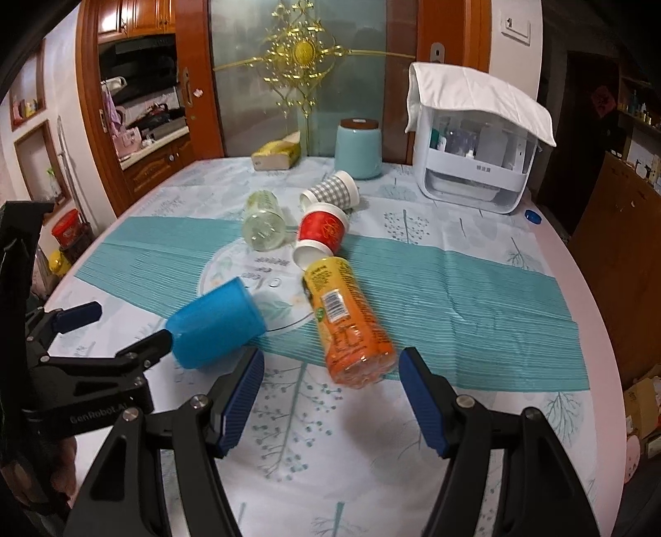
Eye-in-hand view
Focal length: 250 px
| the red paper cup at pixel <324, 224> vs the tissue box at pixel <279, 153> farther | The tissue box |
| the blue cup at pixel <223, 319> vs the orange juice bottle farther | The blue cup |
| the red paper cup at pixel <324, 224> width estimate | 59mm |
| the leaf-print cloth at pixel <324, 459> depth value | 184mm |
